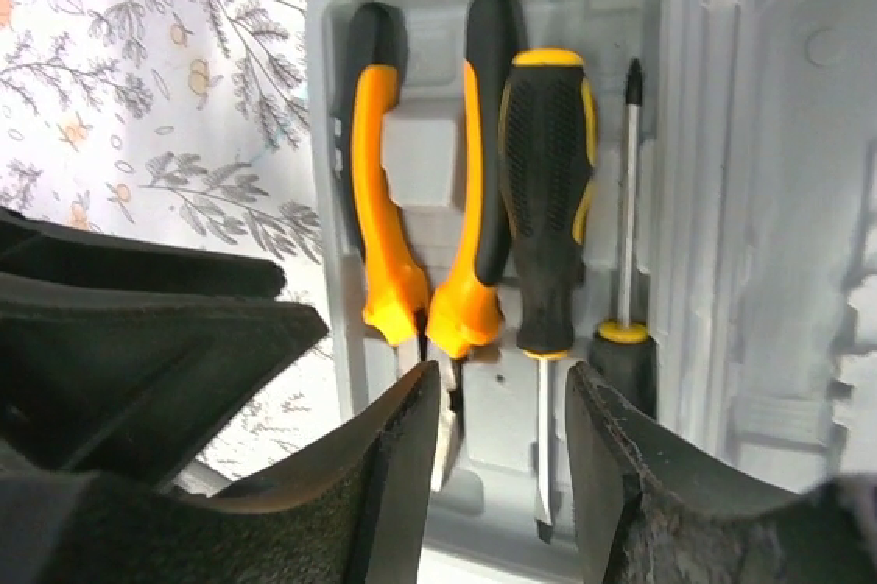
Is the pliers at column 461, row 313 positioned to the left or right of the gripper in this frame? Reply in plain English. Aligning the TCP with the pliers at column 461, row 313 requires a shift to the left.
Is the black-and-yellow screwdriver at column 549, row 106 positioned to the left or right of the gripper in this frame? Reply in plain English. Aligning the TCP with the black-and-yellow screwdriver at column 549, row 106 requires a shift to the right.
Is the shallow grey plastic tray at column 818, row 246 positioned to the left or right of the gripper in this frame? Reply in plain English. Aligning the TCP with the shallow grey plastic tray at column 818, row 246 requires a shift to the right.
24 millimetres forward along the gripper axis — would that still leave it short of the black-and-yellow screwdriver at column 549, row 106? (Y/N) Y
